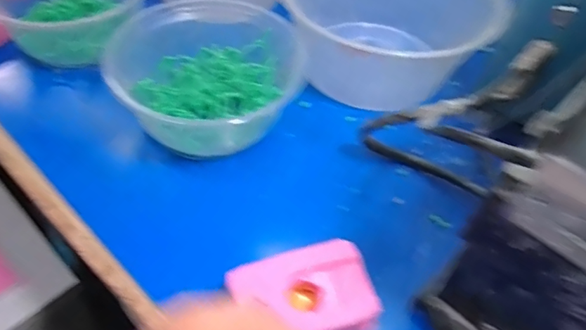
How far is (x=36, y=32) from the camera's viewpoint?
363 millimetres

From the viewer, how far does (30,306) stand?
0.425 metres

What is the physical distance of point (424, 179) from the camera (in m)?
0.362

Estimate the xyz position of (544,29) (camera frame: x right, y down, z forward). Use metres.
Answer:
(0.158, -0.086, 0.332)

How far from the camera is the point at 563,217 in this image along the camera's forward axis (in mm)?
156

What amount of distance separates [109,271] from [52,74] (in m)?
0.198

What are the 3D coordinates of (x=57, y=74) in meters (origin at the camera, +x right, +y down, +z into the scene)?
(-0.198, -0.076, 0.405)

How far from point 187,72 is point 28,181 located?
0.139 metres

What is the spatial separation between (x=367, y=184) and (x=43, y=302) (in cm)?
30.5

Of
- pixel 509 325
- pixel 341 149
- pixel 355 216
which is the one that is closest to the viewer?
pixel 509 325

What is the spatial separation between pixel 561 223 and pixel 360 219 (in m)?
0.185

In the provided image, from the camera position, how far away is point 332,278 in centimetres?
27.0

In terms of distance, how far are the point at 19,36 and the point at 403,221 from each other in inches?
12.35

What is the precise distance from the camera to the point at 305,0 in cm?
42.8

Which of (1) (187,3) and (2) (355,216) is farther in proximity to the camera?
(1) (187,3)

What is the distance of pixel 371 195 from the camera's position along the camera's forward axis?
345mm

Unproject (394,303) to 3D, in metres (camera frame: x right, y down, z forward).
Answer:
(0.062, 0.086, 0.319)

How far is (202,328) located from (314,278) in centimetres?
8.9

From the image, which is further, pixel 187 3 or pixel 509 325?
pixel 187 3

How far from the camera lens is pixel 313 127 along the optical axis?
384mm

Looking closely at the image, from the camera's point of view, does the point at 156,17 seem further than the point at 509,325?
Yes

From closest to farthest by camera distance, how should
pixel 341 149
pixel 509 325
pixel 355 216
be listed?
pixel 509 325 → pixel 355 216 → pixel 341 149

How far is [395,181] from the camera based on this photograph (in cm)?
35.6
